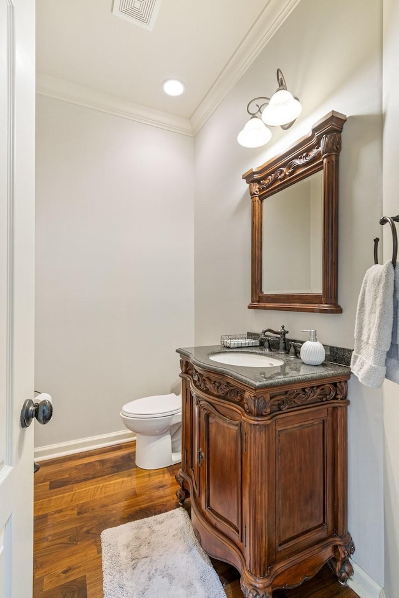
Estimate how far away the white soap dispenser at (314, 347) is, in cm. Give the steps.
Edges: (312, 329), (312, 365)
Physical size ≈ 16.3 cm
Size in pixels = 365 − 329 = 36 px
Focal length ≈ 280 px
Depth = focal length × physical size / size in pixels = 280 × 16.3 / 36 = 126.8 cm
